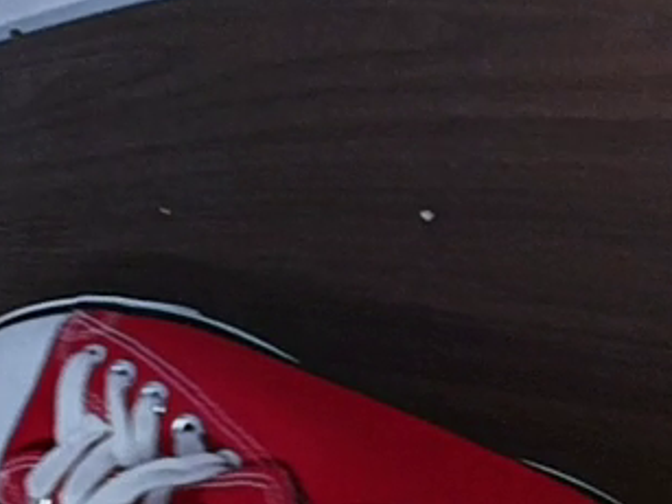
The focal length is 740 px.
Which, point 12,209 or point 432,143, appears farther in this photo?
point 12,209

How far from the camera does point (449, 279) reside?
0.233m

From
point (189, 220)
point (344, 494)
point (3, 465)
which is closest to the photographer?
point (344, 494)

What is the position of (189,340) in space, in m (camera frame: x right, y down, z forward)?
(-0.043, 0.025, 0.212)

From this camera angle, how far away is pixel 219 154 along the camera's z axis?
300 mm

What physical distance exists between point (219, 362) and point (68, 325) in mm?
64

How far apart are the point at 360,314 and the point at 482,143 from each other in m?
0.073

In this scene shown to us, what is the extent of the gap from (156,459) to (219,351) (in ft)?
0.123

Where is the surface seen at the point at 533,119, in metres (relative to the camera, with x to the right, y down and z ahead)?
(0.067, -0.047, 0.248)

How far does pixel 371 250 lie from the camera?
249 millimetres

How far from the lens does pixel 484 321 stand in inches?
8.69

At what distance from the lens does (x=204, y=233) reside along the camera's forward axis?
0.928 ft

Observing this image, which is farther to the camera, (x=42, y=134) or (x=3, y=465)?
(x=42, y=134)

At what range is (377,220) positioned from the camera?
0.833 ft

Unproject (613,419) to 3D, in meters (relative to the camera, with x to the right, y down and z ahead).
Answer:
(0.077, 0.045, 0.192)

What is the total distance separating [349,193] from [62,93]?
0.197m

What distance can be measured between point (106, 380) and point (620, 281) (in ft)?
0.508

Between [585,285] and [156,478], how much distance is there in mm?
134

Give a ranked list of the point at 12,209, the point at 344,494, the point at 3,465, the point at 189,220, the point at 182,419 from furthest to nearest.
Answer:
the point at 12,209 > the point at 189,220 > the point at 3,465 > the point at 182,419 > the point at 344,494

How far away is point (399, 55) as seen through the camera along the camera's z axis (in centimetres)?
28.7

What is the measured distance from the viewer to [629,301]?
0.206 meters

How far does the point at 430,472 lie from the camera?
158mm
